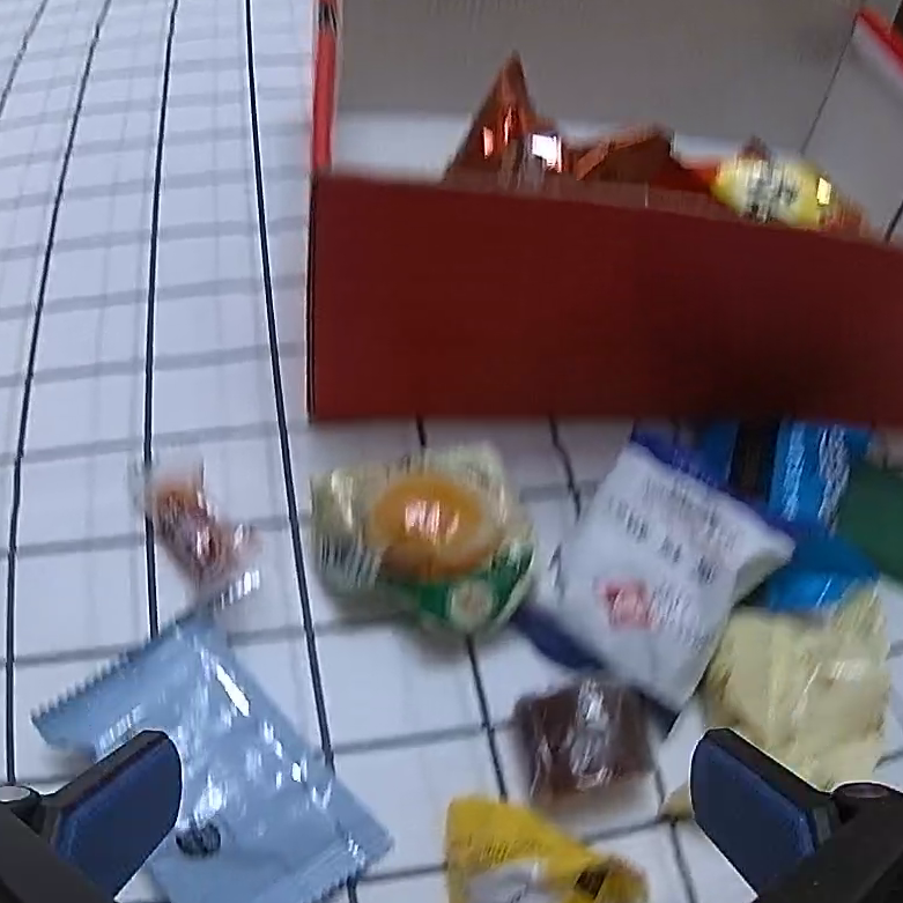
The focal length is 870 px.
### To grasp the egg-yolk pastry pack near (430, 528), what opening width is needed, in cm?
6.6 cm

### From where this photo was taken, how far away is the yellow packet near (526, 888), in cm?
19.1 cm

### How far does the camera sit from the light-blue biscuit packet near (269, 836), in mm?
218 mm

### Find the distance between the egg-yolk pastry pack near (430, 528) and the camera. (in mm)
249 mm

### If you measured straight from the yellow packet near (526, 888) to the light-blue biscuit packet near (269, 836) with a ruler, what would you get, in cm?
7.1 cm

